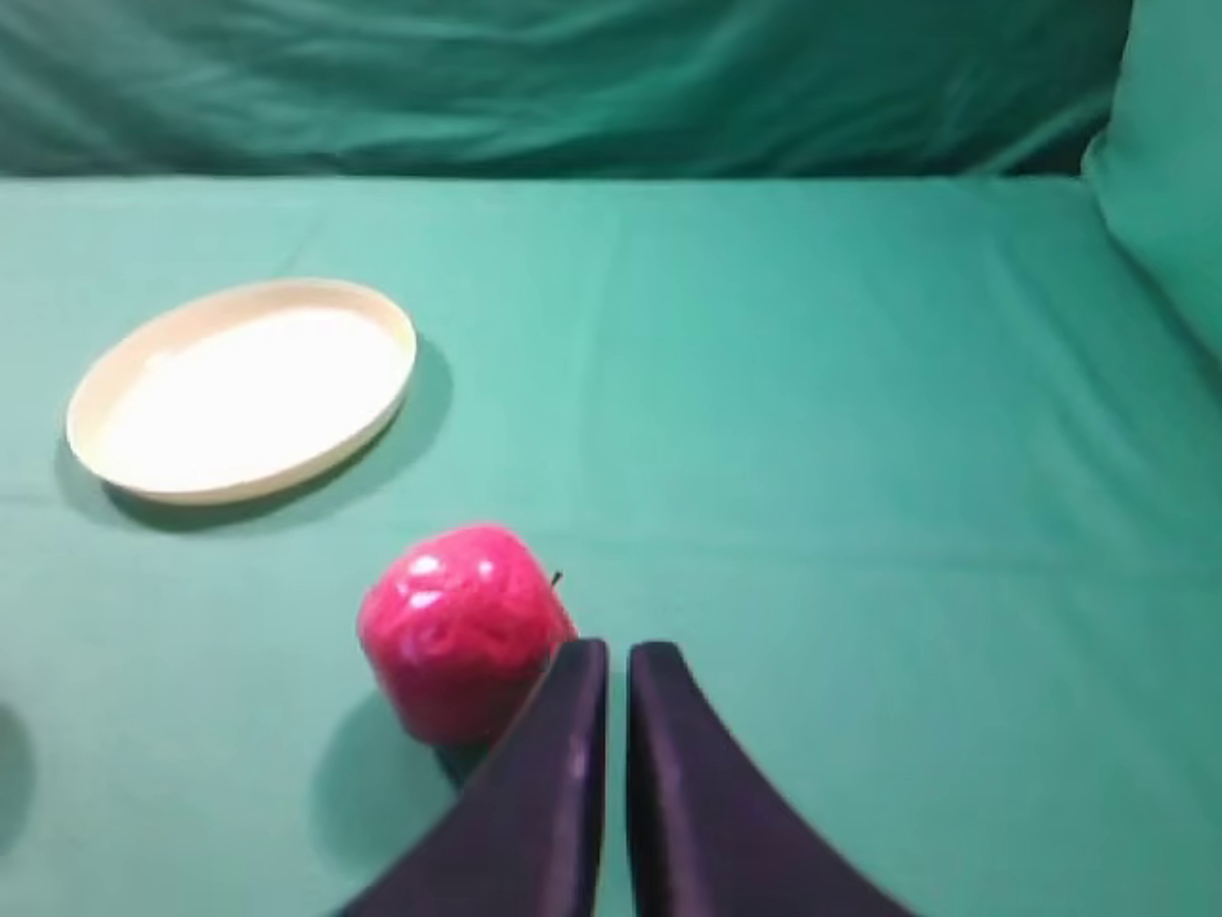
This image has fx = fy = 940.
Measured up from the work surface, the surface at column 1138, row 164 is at 1.5 in.
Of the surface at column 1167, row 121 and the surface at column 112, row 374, the surface at column 1167, row 121 is higher.
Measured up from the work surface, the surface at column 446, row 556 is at 3.1 in.
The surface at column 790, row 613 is 0.0 in above the work surface.
